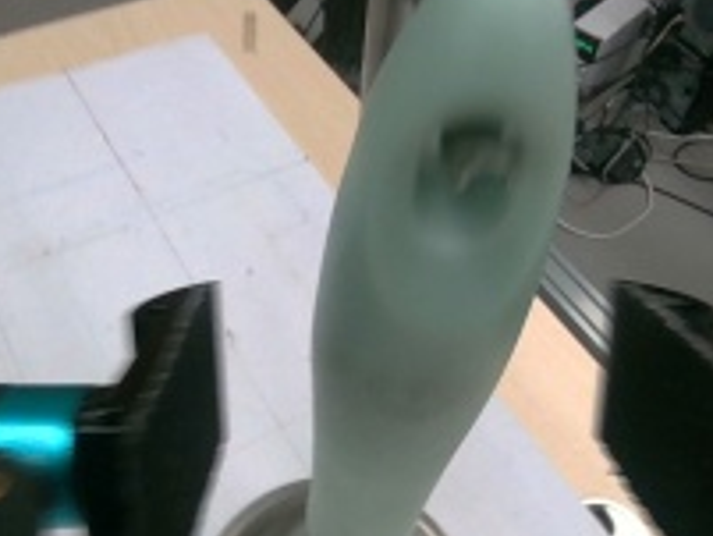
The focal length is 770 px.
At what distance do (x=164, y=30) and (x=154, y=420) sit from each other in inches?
29.03

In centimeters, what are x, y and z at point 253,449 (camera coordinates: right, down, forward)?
(-6.2, 10.9, 45.6)

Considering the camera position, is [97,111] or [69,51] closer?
[97,111]

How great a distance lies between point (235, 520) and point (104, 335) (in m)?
0.157

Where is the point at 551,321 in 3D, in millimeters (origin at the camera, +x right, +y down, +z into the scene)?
(137, 38, 546)

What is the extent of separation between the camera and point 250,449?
455 mm

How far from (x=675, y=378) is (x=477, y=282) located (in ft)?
0.156

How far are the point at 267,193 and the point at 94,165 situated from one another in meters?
0.139

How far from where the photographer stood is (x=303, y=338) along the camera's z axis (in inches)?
20.07

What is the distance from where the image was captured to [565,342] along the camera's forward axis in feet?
1.750

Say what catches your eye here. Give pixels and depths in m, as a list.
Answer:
- whisk [434,296]: 0.129 m

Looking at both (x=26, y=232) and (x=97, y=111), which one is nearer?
(x=26, y=232)

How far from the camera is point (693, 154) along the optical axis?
169.0 centimetres

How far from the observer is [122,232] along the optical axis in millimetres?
558

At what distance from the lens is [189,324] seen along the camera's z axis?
8.8 cm

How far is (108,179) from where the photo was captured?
1.938 ft

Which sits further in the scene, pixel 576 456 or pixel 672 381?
pixel 576 456

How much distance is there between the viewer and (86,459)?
0.226 ft
